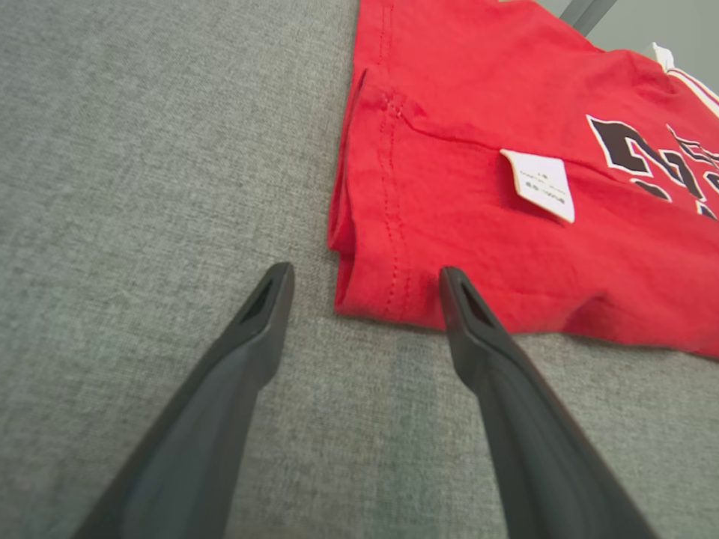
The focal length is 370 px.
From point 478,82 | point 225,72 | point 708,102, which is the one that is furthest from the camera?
point 708,102

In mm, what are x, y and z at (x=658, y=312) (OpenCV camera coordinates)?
(108, 16, 132)

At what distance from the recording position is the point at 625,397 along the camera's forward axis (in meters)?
0.123

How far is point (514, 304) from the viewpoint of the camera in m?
0.120

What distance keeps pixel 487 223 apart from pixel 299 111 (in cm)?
7.7

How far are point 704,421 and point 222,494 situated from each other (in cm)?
16.5

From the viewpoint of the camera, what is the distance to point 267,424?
0.284 feet

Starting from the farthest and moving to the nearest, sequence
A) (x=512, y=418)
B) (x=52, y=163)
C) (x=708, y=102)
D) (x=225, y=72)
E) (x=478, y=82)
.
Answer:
(x=708, y=102) → (x=478, y=82) → (x=225, y=72) → (x=52, y=163) → (x=512, y=418)

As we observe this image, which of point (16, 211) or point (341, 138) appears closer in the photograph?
point (16, 211)

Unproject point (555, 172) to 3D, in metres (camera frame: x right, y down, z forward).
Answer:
(0.081, -0.040, 0.152)

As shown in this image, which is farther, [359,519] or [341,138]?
[341,138]

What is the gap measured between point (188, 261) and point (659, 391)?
16.2 centimetres

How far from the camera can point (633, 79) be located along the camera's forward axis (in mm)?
252

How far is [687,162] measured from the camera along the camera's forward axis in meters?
0.218

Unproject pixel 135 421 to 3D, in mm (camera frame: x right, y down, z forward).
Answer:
(-48, 33, 78)

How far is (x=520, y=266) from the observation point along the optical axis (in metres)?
0.125

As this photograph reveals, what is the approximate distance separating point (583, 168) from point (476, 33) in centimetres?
9.9

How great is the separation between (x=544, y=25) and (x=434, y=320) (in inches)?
9.03

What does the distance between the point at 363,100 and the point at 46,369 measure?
0.408 feet

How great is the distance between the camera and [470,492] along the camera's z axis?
9.6 cm

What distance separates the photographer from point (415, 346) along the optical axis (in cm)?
10.6

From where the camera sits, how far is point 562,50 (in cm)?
22.7

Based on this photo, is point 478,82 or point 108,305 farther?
point 478,82
